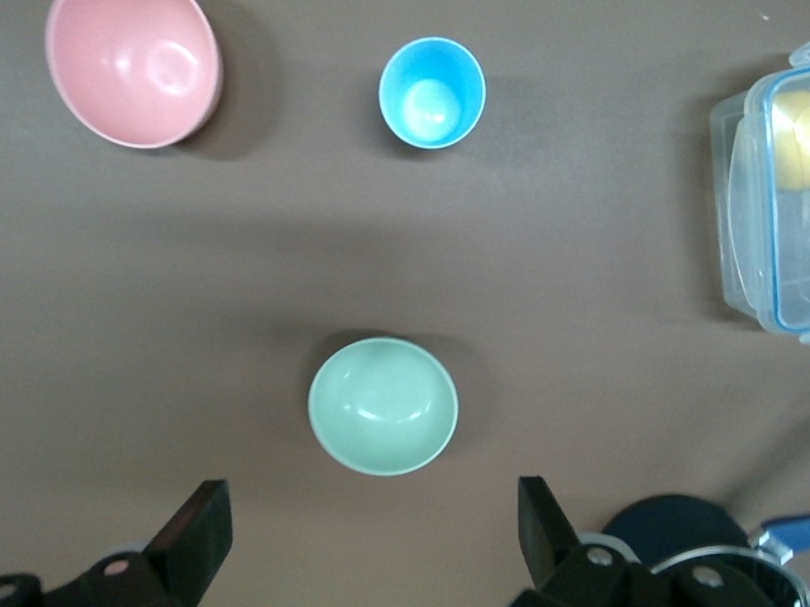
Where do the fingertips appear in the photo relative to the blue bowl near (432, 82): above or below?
Below

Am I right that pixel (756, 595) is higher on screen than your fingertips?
No

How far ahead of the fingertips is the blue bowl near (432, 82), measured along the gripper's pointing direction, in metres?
About 0.287 metres

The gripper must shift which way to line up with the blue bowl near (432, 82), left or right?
Right

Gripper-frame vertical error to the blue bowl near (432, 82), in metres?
0.221 metres up

